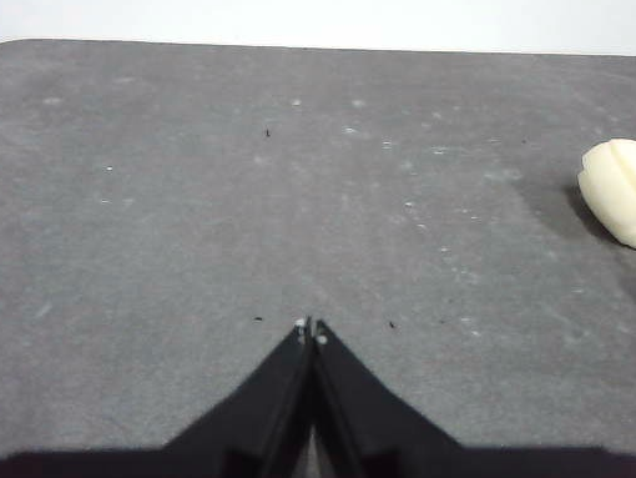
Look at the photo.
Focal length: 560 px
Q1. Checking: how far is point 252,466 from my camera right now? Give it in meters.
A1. 0.070 m

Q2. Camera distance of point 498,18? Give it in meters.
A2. 0.715 m

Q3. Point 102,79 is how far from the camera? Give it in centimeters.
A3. 59.1 cm

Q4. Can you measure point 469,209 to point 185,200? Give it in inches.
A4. 8.0 in

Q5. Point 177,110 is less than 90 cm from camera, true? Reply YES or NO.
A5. YES

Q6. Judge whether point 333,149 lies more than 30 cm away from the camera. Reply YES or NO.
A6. YES

